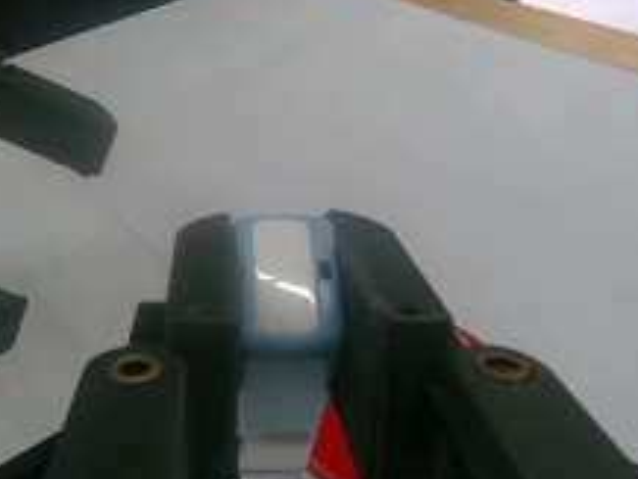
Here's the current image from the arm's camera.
what's the real distance the spot at column 286, row 456 to the small blue-and-white block at column 283, row 283
Use millimetres.
Answer:
36
what's the real distance the spot at column 333, row 392 to the spot at column 151, row 362
Use millimetres.
Answer:
32
what's the real distance the spot at column 636, row 477 to the spot at column 433, row 63
Use millimetres.
Answer:
389
what's the real distance the spot at column 92, row 245 to the spot at column 219, row 386
Use millimetres.
Answer:
237
Compute the depth of the small blue-and-white block at column 283, row 283 in camera coordinates. Use millimetres.
Answer:
90
Is the spot at column 433, row 63 or is the spot at column 219, row 386 the farther one from the camera?
Answer:
spot at column 433, row 63
Does the spot at column 333, row 392 or the spot at column 151, row 362 sit farther from the camera?
Answer:
spot at column 333, row 392
From this vantage point, how far off is the spot at column 636, row 477? Use millimetres.
Answer:
59
